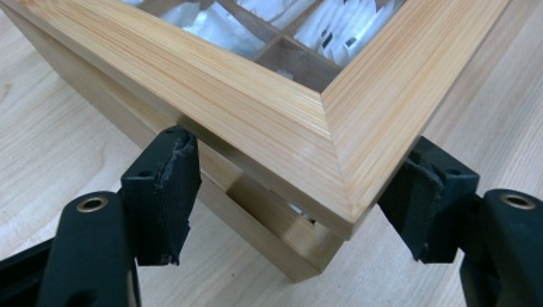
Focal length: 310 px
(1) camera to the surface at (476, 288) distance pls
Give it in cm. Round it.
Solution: Around 7 centimeters.
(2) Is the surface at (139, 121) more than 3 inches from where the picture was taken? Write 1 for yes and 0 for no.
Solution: 1
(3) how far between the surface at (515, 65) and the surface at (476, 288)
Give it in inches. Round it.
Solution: Somewhere around 10 inches.
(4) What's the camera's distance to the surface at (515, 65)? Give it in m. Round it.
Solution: Approximately 0.25 meters.
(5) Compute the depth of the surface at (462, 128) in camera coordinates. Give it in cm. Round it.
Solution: 22 centimeters or so.
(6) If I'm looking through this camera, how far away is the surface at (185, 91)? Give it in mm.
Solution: The surface at (185, 91) sits about 86 millimeters away.
